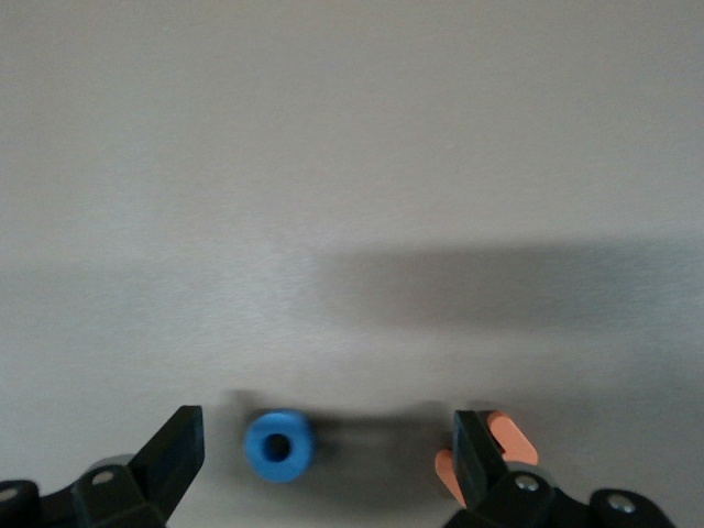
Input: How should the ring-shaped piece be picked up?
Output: Grip its outer sides gently
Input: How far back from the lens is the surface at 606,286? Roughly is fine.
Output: about 149 mm
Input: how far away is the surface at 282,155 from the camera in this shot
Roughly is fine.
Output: about 168 mm
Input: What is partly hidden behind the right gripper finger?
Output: An orange piece
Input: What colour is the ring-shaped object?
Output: The ring-shaped object is blue.
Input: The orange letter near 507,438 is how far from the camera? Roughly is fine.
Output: about 143 mm
